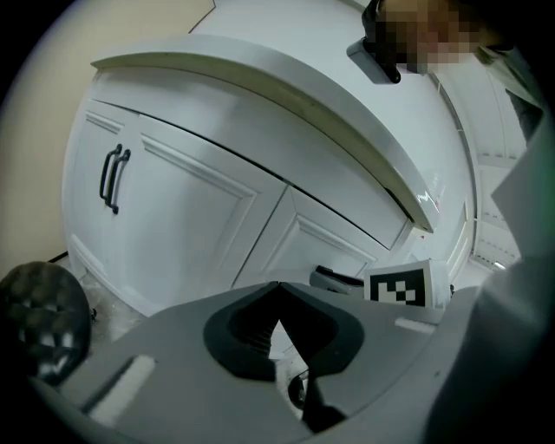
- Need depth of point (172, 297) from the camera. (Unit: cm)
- 22.1 cm.
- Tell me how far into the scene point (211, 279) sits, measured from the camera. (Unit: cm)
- 21.4 cm.
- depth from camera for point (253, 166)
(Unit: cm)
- 17.0 cm.
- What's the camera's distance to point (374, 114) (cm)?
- 12.1 cm.
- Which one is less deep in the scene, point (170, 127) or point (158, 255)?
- Point (170, 127).
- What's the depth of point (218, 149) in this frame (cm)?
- 15.8 cm.
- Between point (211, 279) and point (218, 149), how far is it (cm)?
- 21.7 cm.
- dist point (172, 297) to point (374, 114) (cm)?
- 48.8 cm.
